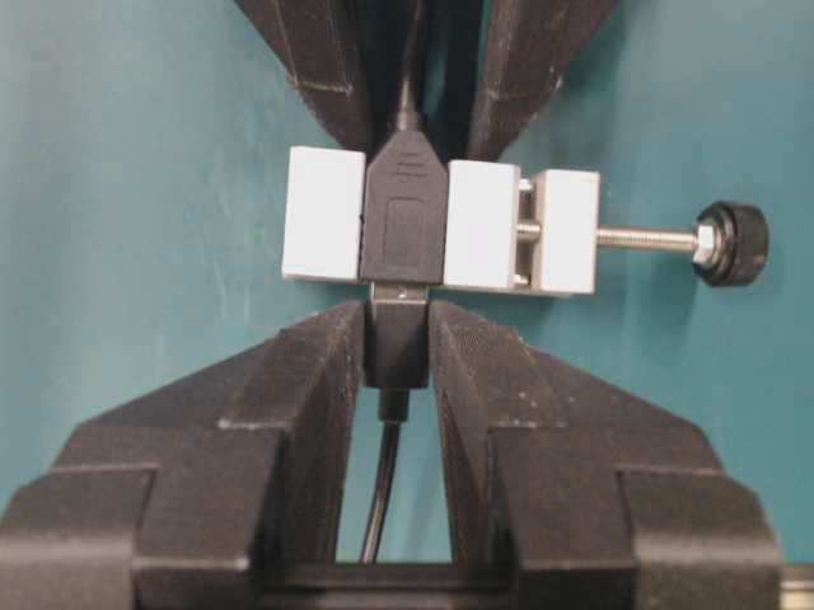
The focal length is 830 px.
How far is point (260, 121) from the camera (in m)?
0.178
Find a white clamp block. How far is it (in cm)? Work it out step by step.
Pixel: (566, 196)
Opposite edges: (565, 294), (566, 171)
Apparent size = sqrt((566 - 565)**2 + (294 - 171)**2) = 123 px
Real size ~ 2.4 cm
Depth = focal length * real size / apparent size = 830 * 2.4 / 123 = 16.2 cm
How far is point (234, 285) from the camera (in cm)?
18.0
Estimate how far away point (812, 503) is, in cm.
19.3
